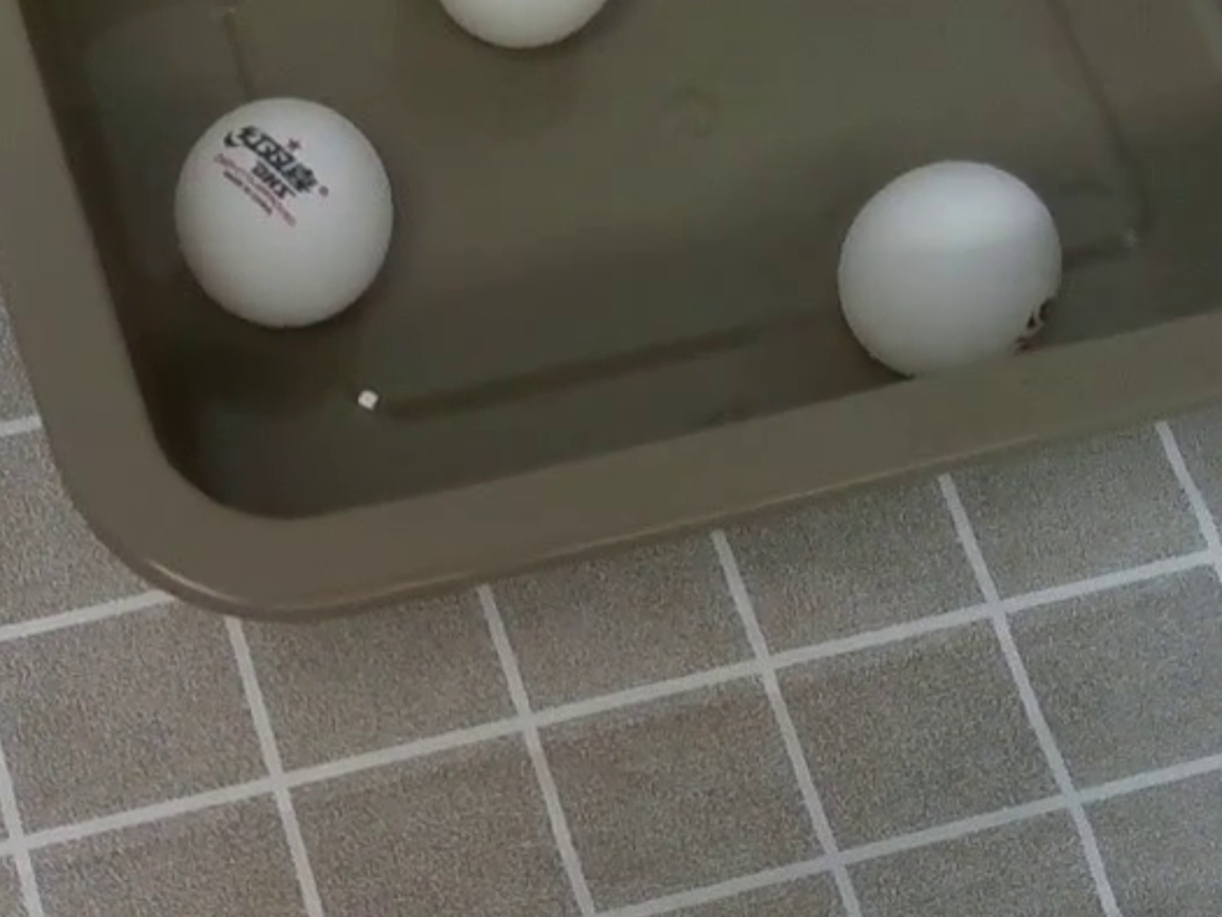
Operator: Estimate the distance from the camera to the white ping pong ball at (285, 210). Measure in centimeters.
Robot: 37.5 cm
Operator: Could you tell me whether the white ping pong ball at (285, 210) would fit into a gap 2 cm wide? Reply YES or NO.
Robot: NO
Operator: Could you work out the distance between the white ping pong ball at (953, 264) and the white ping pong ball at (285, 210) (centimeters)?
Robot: 12.3 cm
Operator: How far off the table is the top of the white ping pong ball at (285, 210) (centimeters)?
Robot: 3.7 cm
